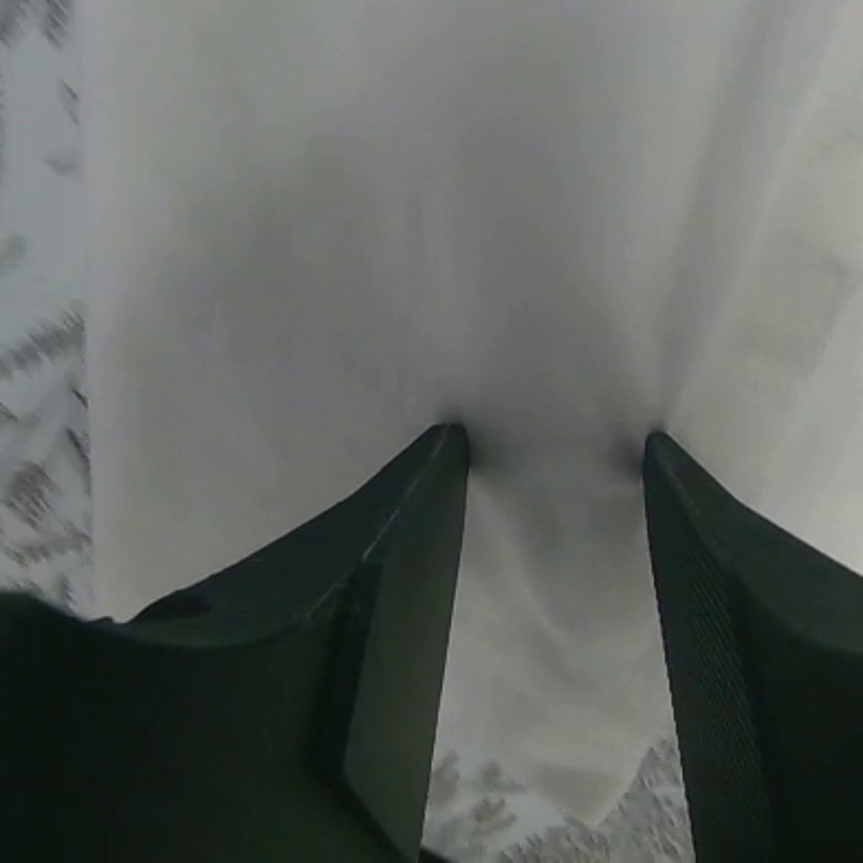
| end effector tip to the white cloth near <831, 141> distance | 2.6 inches |
